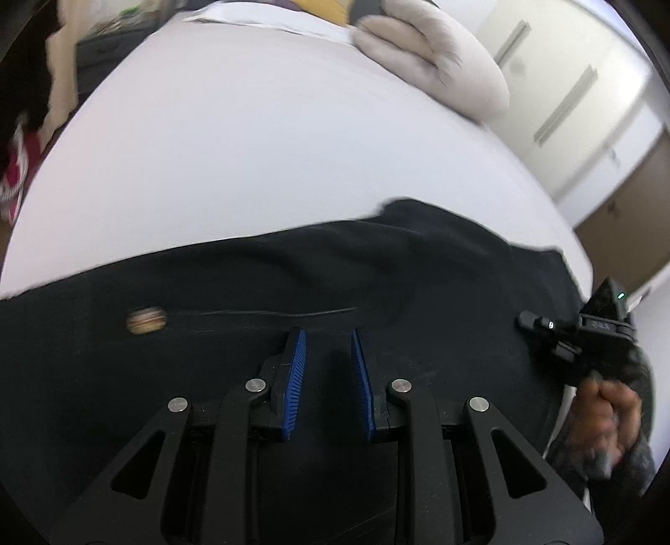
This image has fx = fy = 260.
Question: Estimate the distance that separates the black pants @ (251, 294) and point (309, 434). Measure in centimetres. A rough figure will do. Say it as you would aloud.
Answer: Seven centimetres.

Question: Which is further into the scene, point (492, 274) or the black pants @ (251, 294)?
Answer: Point (492, 274).

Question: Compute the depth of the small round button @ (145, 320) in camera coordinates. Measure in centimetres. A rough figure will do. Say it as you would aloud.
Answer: Ten centimetres.

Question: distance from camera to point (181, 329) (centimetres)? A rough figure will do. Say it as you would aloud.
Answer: Ten centimetres.

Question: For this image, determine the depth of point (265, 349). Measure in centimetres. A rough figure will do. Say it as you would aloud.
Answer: Eleven centimetres.

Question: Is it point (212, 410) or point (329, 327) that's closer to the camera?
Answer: Point (212, 410).

